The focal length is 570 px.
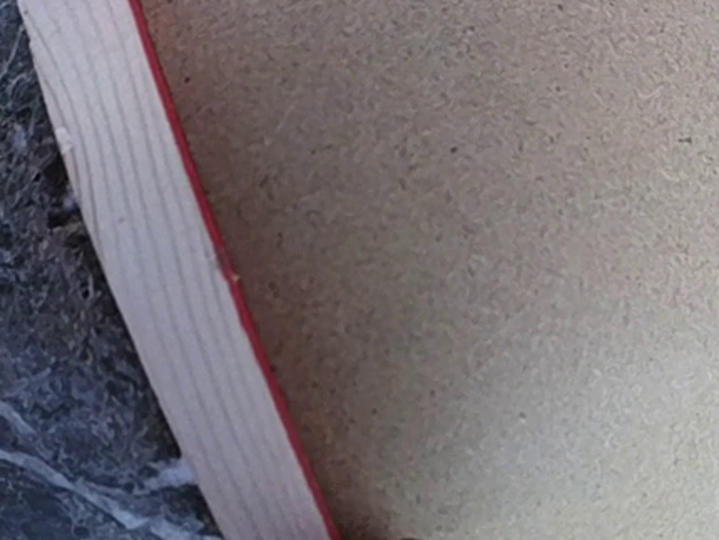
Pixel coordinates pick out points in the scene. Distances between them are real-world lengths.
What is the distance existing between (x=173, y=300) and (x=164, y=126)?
2.6cm

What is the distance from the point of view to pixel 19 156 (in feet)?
0.279

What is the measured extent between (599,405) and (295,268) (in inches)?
2.30

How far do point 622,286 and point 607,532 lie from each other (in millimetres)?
50

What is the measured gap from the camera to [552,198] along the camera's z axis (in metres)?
0.088

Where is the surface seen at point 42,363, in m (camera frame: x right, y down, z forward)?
(-0.057, 0.016, 0.092)

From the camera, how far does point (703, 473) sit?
10.0cm

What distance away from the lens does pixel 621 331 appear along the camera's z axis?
9.2 cm

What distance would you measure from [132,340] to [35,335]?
0.023 metres

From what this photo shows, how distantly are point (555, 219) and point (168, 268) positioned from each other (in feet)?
0.199

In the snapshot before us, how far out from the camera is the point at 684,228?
0.296ft

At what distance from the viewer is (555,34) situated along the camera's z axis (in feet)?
0.272

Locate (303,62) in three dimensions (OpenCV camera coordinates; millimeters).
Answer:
(-8, -31, 83)

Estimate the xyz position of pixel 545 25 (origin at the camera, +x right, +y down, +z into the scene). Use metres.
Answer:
(0.030, -0.039, 0.083)

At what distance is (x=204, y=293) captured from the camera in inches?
3.24

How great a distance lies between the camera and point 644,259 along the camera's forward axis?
91 mm

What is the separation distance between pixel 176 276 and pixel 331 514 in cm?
4.9

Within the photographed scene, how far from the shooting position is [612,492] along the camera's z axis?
0.322 ft
